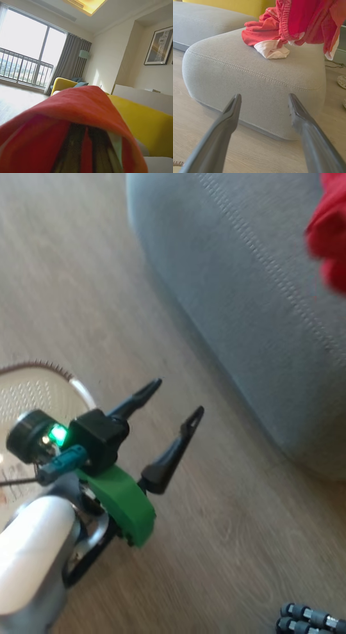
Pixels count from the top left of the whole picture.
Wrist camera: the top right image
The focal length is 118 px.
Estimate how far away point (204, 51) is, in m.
0.42
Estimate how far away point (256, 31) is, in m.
0.40
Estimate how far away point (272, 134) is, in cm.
45.8
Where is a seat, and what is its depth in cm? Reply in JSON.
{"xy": [264, 96], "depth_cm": 38.1}
